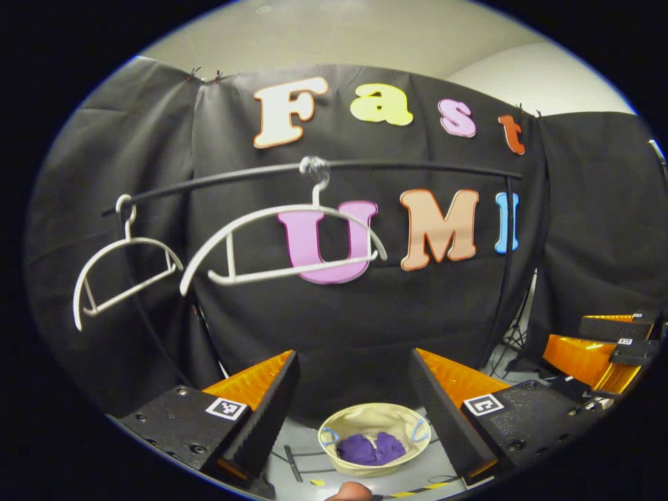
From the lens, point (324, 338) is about 72.0 centimeters away.
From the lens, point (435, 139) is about 63.8 centimeters away.
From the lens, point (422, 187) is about 65.5 centimeters away.
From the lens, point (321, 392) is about 75.1 centimeters away.
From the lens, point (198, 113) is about 55.2 centimeters away.
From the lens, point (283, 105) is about 59.1 centimeters away.
